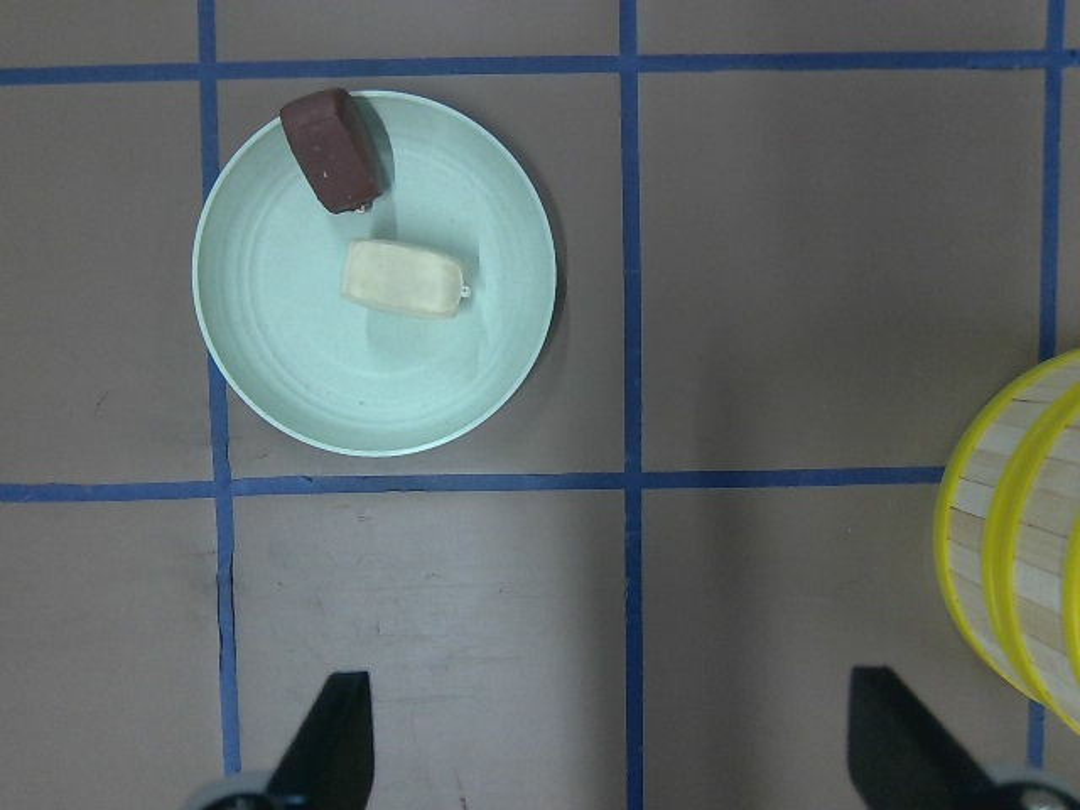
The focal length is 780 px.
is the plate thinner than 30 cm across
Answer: yes
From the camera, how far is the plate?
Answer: approximately 45.4 cm
